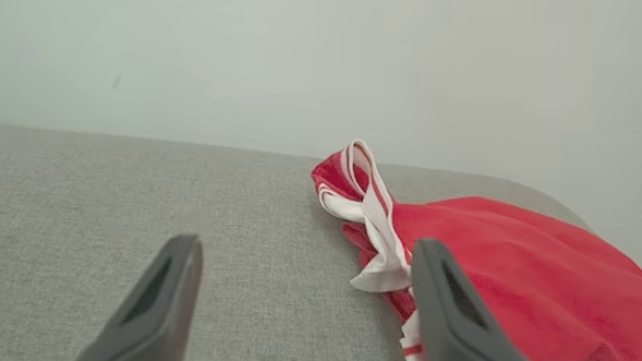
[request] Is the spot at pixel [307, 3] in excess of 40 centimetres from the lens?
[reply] Yes
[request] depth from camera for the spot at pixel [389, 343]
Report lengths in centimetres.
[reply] About 26.7 centimetres
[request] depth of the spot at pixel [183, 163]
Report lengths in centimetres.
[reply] About 43.9 centimetres
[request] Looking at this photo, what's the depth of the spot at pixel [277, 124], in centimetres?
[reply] About 67.3 centimetres
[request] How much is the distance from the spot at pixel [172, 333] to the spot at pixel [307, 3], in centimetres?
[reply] About 57.9 centimetres
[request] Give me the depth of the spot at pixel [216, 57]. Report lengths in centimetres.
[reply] About 63.2 centimetres
